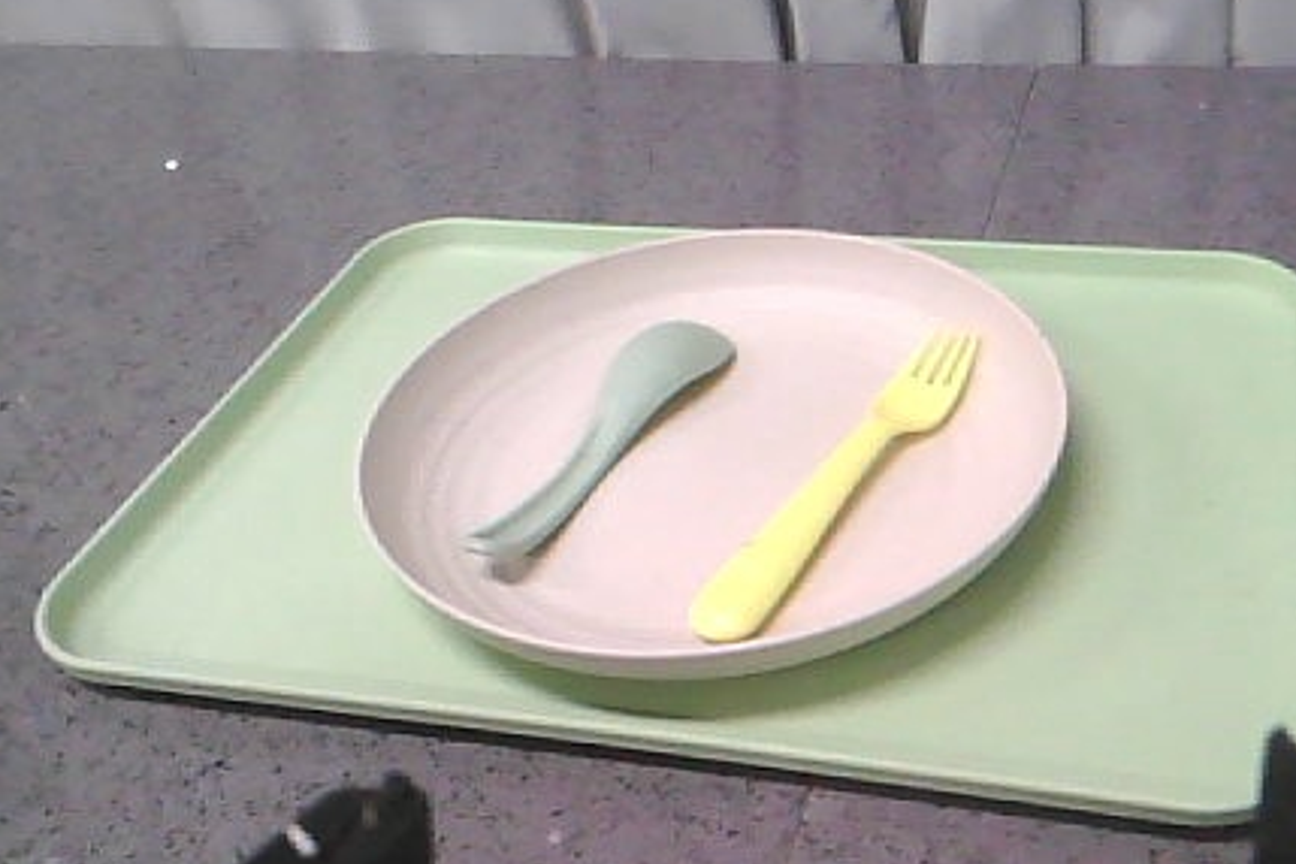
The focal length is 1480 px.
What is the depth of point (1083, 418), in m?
0.500
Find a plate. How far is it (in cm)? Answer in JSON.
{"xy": [823, 312], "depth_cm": 55.0}
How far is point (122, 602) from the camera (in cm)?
47.2
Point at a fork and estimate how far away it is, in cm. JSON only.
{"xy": [916, 403], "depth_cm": 50.2}
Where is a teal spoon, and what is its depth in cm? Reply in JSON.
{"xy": [669, 357], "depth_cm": 52.1}
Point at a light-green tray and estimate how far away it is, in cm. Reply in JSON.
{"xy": [1119, 669], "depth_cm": 41.0}
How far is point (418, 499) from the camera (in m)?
0.475
